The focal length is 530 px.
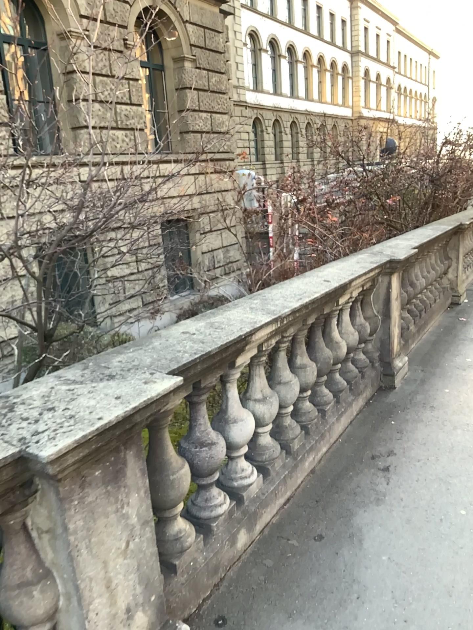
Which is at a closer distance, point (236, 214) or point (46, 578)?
point (46, 578)

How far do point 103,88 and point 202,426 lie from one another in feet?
4.69

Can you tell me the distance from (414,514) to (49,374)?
189cm

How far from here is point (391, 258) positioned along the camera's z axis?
12.9 ft

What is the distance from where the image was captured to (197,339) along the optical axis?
77.1 inches

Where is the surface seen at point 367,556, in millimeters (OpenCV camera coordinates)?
(576, 1086, 2305)

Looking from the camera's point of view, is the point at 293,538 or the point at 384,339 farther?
the point at 384,339

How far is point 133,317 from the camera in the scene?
243cm

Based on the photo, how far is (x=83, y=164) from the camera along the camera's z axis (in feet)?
6.77

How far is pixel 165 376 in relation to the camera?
1.63 meters

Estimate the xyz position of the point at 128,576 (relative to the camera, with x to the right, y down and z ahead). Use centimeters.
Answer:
(-32, 81, 159)

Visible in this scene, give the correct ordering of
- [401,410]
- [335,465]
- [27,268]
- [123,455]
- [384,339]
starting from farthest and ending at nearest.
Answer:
[384,339], [401,410], [335,465], [27,268], [123,455]

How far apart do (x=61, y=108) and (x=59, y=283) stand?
70 cm

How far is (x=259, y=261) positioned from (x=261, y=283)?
0.65 ft

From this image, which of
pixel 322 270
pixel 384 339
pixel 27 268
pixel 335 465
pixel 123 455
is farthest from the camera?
pixel 384 339

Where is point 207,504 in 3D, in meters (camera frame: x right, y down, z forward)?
(-0.12, 0.83, 2.22)

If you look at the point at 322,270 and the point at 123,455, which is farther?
the point at 322,270

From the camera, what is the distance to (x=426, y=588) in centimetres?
212

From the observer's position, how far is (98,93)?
6.99 ft

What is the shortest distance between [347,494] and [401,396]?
145cm

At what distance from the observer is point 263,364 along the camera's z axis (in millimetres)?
2664

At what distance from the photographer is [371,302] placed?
3930mm

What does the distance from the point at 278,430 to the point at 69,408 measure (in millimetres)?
1582
